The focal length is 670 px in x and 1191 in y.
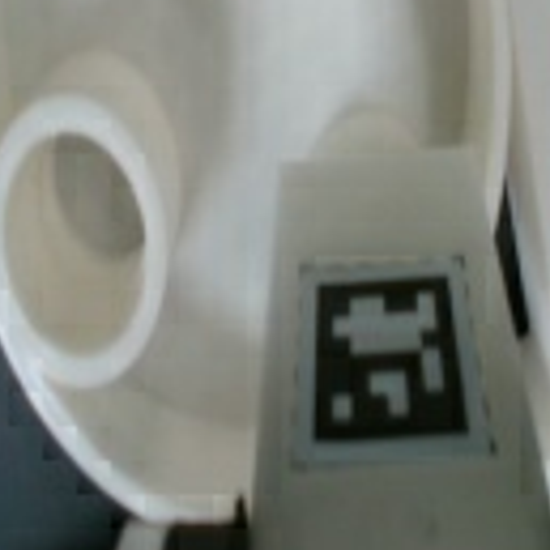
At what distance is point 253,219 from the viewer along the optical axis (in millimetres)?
152

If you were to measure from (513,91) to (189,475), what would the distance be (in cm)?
8.5

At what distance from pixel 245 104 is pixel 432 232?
0.063 metres

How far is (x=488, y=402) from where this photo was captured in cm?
7.7

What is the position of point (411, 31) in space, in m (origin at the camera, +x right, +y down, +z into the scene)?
(0.029, -0.029, 0.139)

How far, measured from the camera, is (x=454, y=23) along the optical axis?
0.445 feet

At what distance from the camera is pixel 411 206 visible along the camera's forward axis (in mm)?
96

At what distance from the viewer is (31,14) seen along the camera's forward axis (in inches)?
5.48

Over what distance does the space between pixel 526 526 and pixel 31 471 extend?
0.460ft

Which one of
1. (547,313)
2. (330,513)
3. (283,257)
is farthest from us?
(547,313)

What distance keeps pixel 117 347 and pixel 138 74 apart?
3.2 centimetres

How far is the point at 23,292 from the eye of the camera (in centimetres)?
13.9

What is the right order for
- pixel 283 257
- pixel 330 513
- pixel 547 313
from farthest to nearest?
pixel 547 313
pixel 283 257
pixel 330 513

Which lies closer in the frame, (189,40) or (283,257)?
(283,257)

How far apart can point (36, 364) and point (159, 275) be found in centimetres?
2.6

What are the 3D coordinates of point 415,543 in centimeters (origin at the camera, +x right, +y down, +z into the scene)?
(1.5, 1.6, 7.0)

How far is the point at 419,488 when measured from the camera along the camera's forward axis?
2.87 inches

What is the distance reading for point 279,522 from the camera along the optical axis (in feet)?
0.241

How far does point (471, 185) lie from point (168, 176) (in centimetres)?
6.8

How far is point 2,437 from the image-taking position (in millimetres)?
177

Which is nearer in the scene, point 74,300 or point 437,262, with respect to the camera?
point 437,262

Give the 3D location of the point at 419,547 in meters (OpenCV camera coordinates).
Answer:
(0.015, 0.016, 0.069)

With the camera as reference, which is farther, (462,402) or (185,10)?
(185,10)
